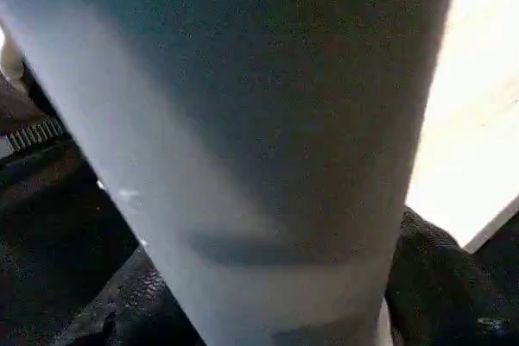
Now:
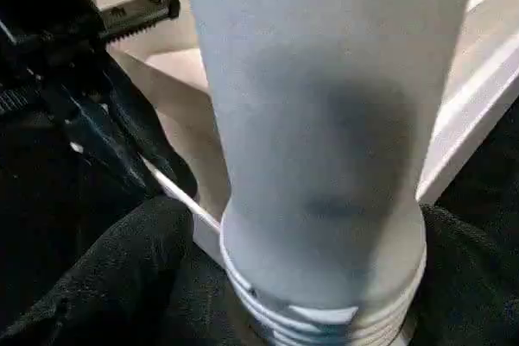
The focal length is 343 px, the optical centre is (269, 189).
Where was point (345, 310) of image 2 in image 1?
out of view
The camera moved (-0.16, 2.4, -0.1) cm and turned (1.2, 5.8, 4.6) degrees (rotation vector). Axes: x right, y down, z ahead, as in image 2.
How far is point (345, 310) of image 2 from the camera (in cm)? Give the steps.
Match in image 1: out of view, so can't triangulate
Depth ≈ 6.4 cm
